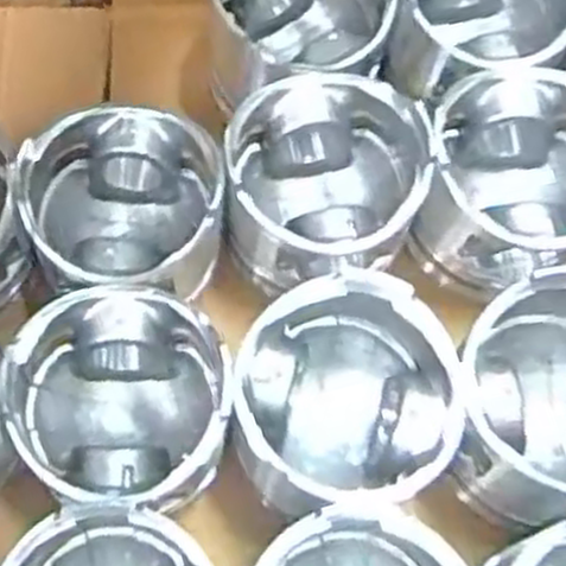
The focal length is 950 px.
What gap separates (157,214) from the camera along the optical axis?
0.47 metres

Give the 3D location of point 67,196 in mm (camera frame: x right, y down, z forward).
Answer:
(-109, -44, 468)

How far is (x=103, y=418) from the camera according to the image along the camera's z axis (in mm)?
436

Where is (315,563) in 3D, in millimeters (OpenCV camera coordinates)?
(12, 117, 418)

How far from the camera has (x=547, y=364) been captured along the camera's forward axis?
1.516ft

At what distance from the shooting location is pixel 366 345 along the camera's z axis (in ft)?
1.47

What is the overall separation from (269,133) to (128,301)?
0.369 feet

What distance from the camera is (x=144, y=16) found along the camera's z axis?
1.751ft

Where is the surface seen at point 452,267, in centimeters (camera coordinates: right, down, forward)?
(8.2, -0.9, 48.4)

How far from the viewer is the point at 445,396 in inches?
15.73

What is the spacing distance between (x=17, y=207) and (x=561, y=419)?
26.2 cm

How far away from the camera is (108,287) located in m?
0.40

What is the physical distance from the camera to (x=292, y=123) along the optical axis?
1.491 ft

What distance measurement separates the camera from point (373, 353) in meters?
0.45
